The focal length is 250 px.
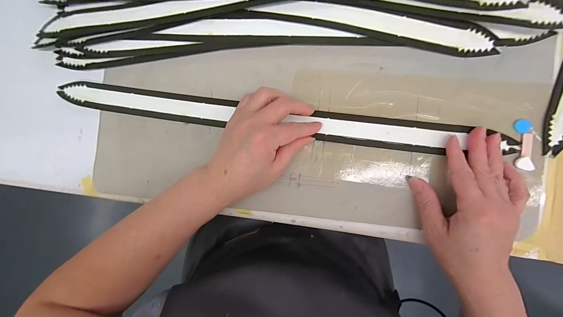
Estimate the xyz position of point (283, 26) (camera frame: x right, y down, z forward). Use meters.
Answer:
(0.003, -0.161, 0.305)

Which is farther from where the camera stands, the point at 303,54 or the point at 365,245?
the point at 365,245

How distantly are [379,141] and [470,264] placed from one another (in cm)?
15.2

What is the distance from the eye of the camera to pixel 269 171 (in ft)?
0.89

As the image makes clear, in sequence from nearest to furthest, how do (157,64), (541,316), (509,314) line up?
(509,314) → (157,64) → (541,316)

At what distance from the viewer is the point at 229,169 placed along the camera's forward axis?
0.856ft

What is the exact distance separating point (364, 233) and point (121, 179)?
32.3 cm

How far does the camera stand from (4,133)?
0.50 meters

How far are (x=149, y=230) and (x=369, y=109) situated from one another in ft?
0.92

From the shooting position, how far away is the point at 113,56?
33.9 centimetres

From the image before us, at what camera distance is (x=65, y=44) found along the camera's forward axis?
1.129 ft

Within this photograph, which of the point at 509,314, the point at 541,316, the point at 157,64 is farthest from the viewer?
the point at 541,316

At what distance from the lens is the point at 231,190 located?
266mm

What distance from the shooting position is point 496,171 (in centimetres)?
27.2

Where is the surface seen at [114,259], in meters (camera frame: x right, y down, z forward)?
(-0.171, 0.103, 0.256)

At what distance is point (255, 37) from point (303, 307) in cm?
32.3

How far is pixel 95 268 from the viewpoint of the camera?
0.26 metres

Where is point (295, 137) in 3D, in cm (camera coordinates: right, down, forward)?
(1.6, -2.3, 27.6)

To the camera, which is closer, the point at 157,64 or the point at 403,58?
the point at 403,58

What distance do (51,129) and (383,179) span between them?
2.447 feet

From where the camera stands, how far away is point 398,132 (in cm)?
29.5

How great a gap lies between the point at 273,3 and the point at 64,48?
0.30 meters

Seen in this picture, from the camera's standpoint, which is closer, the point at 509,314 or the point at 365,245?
the point at 509,314
